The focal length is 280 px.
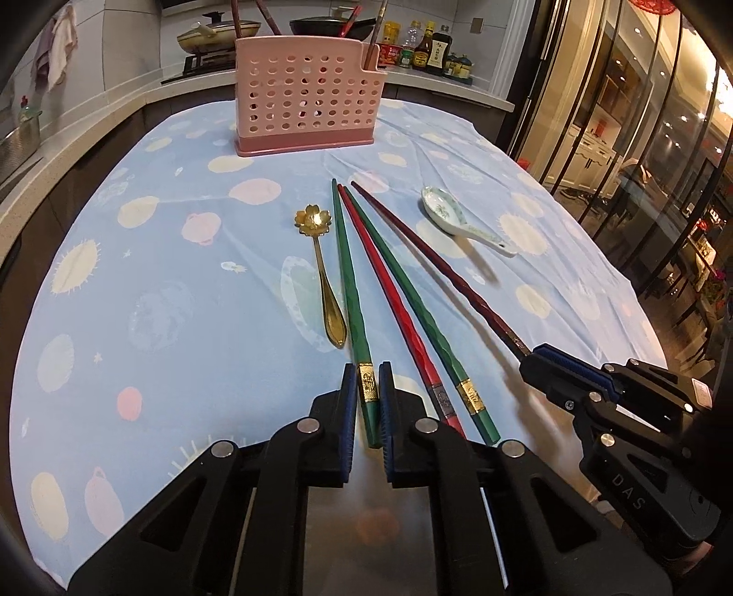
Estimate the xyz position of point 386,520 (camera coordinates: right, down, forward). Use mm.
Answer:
(9, 100, 98)

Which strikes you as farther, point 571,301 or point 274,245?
point 571,301

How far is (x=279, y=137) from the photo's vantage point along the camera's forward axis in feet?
0.924

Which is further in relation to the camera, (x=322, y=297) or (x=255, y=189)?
(x=255, y=189)

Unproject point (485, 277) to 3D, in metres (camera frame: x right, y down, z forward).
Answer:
(0.094, -0.016, 0.210)

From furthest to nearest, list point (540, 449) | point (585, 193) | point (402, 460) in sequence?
point (585, 193) > point (540, 449) > point (402, 460)

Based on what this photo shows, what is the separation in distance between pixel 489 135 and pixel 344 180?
3.456 ft

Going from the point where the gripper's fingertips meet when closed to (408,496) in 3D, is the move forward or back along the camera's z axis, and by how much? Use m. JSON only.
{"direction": "back", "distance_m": 0.024}

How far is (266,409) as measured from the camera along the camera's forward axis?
4.85 inches

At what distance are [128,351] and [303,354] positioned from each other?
0.112 m

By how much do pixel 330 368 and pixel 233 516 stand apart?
0.318 ft

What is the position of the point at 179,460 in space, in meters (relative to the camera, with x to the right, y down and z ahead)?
(-0.089, 0.077, 0.096)

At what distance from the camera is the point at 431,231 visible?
0.768 ft

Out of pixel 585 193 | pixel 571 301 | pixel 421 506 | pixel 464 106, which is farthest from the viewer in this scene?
pixel 585 193

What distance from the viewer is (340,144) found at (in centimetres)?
32.2

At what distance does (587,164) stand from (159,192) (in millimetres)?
3866

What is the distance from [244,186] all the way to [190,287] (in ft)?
0.412

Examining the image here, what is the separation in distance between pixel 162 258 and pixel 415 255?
0.632 ft

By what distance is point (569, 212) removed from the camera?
7.296 feet

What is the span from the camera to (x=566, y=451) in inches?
4.93

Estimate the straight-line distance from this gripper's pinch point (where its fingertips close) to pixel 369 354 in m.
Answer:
0.019

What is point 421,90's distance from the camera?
2.466 feet

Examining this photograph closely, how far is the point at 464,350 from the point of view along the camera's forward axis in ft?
0.534

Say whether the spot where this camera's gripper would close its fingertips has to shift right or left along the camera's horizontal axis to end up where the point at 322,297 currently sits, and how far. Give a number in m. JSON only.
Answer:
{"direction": "left", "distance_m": 0.027}

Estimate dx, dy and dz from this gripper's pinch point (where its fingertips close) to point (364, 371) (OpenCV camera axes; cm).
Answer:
(-0.1, 0.3, 1.0)

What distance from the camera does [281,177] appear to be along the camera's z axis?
254 millimetres

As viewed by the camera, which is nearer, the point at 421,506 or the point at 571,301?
the point at 421,506
